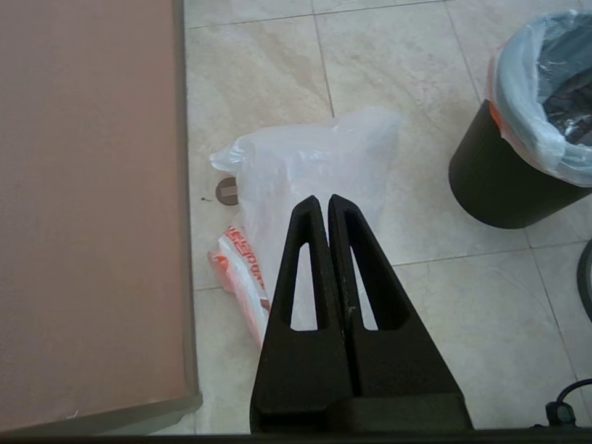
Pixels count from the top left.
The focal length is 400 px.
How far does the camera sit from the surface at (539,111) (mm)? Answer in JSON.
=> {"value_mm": 496}
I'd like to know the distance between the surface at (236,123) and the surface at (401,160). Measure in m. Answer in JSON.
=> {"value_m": 0.340}
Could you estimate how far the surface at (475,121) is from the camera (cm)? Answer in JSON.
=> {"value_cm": 63.5}
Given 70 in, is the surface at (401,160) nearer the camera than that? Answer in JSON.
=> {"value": true}
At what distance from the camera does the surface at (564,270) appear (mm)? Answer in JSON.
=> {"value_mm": 707}
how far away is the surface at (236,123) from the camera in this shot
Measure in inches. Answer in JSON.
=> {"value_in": 32.7}
